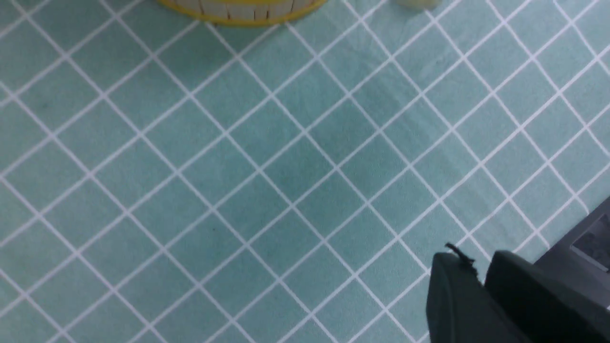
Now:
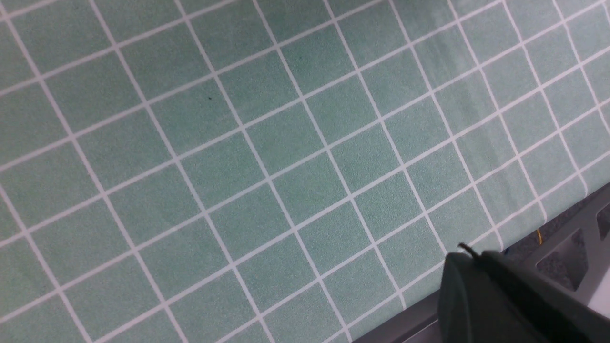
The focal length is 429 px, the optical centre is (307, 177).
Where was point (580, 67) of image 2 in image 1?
[561, 93]
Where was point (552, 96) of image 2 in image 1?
[535, 131]
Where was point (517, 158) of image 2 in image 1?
[508, 200]
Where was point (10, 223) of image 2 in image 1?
out of view
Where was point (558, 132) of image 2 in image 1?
[548, 164]
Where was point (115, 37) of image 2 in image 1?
[130, 203]
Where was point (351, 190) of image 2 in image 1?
[354, 270]
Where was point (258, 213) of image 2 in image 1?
[278, 311]
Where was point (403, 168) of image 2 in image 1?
[398, 239]
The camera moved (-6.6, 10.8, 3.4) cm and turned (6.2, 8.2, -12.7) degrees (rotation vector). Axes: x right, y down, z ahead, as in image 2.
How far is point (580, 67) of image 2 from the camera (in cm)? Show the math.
In image 1: (561, 93)
Lens distortion: small
Without the rotation = (561, 93) rotated by (-6.2, -8.2, 12.7) degrees = (489, 191)
Disparity in y = 191 - 67 = 124 px
Pixels from centre = 191 - 177 = 14 px
Depth = (focal length * move down - pixels from centre * move ahead) / disparity = (429 * 10.8 - 14 * 3.4) / 124 = (4633.2 - 47.6) / 124 = 4585.6 / 124 = 37.0 cm
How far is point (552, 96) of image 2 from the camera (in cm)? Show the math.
In image 1: (535, 131)
Lens distortion: small
Without the rotation = (535, 131) rotated by (-6.2, -8.2, 12.7) degrees = (461, 220)
Disparity in y = 220 - 96 = 124 px
Pixels from centre = 220 - 177 = 43 px
Depth = (focal length * move down - pixels from centre * move ahead) / disparity = (429 * 10.8 - 43 * 3.4) / 124 = (4633.2 - 146.2) / 124 = 4487 / 124 = 36.2 cm
